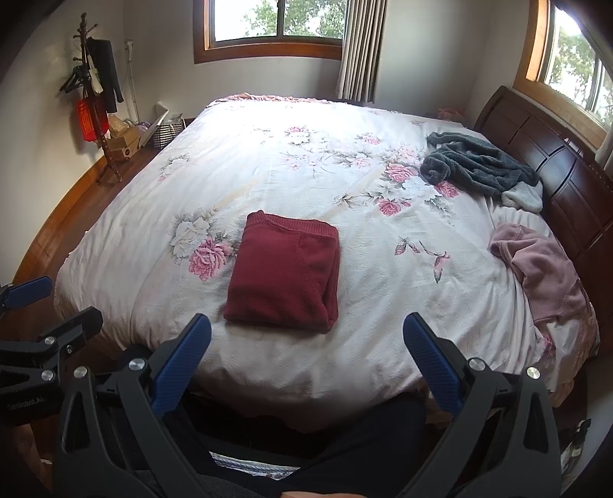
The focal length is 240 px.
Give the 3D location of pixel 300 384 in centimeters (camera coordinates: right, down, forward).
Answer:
(-1.5, 26.0, 40.9)

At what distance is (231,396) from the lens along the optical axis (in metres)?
0.427

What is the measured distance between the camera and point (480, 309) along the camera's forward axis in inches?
19.33

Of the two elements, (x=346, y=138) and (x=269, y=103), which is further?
(x=269, y=103)

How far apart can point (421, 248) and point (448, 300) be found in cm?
16.9

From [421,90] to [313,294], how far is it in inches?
81.62

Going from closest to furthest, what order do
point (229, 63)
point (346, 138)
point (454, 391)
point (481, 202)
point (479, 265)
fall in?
point (454, 391)
point (479, 265)
point (481, 202)
point (346, 138)
point (229, 63)

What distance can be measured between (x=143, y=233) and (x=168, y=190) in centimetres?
22.1

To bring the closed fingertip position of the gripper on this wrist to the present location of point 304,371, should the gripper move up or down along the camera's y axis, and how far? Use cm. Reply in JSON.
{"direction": "down", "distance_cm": 20.0}

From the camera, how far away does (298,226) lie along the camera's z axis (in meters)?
0.632

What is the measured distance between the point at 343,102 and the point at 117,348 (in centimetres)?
216.2

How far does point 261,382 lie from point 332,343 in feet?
0.545

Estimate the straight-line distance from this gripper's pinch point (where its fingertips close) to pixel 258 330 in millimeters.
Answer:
374

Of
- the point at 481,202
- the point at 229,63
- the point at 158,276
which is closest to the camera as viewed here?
the point at 158,276

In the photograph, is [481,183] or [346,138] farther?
[346,138]

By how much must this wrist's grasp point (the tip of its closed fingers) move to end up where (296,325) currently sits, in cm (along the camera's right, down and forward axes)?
(-2.4, 11.2, 33.1)

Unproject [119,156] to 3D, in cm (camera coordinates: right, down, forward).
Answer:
(-196.5, -99.6, 172.4)

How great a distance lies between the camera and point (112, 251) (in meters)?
0.530

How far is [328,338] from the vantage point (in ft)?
1.526

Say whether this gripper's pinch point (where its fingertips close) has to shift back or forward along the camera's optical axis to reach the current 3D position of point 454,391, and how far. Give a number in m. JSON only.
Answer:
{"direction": "back", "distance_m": 0.065}

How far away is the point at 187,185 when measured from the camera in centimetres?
75.0

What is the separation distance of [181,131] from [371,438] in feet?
8.802

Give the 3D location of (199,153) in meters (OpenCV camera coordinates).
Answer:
(-0.485, -0.436, 0.911)

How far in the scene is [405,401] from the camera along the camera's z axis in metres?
0.380

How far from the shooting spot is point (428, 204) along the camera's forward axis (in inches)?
29.21

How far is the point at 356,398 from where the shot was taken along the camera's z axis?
0.404 m

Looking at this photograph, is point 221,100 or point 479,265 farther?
point 221,100
